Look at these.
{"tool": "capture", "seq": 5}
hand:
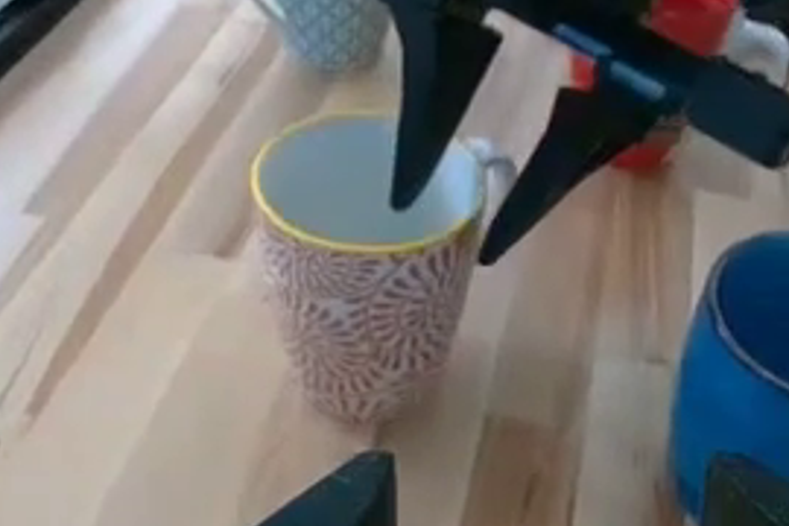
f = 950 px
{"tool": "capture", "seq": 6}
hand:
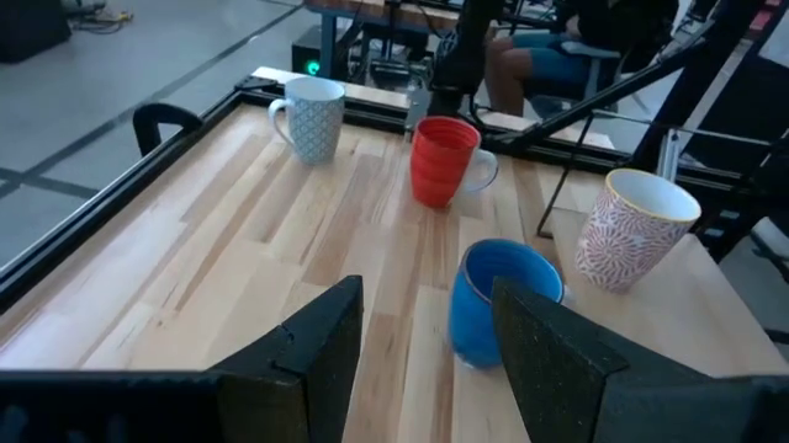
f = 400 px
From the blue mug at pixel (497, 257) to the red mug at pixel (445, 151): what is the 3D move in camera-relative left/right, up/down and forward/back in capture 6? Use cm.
3.4 cm to the left, 12.1 cm up and 11.9 cm forward
